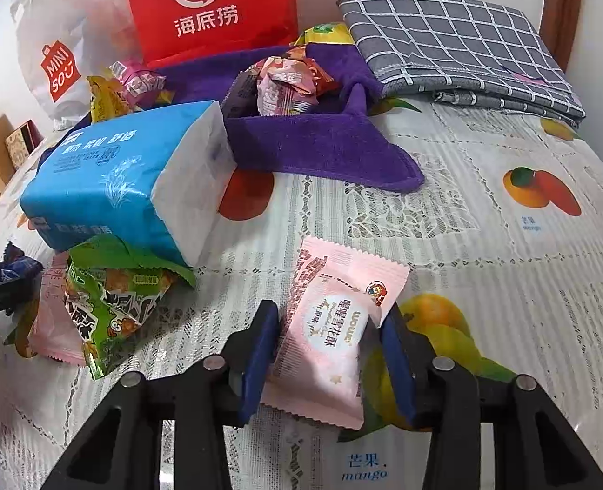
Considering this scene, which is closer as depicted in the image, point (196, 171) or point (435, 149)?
point (196, 171)

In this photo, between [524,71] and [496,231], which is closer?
[496,231]

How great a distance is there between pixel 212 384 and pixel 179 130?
123 mm

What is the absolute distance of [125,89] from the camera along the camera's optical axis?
0.793ft

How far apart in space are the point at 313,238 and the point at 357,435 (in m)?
0.09

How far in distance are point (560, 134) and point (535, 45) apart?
0.20 m

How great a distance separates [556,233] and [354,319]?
6.21 inches

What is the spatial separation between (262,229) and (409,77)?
7.97 inches

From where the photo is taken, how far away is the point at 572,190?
0.517 feet

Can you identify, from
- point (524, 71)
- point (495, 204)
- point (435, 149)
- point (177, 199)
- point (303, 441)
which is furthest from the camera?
point (524, 71)

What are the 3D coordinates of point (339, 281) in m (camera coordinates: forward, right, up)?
(0.115, 0.015, -0.015)

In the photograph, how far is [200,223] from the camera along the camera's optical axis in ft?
0.51

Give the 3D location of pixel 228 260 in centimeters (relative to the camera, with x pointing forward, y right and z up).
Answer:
(15.2, -3.9, -0.8)

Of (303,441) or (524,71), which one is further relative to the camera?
(524,71)

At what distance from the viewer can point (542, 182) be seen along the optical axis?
16.6 cm

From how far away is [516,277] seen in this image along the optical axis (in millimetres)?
124

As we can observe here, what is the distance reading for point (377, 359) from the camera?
11.0 cm

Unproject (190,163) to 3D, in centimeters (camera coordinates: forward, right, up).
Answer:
(13.9, -5.9, 4.2)

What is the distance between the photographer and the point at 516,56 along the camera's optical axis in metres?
0.26

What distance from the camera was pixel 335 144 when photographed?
168 millimetres

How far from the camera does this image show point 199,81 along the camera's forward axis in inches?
12.78

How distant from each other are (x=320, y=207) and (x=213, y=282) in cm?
7.5

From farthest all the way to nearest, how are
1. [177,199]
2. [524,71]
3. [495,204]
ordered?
[524,71] > [495,204] > [177,199]
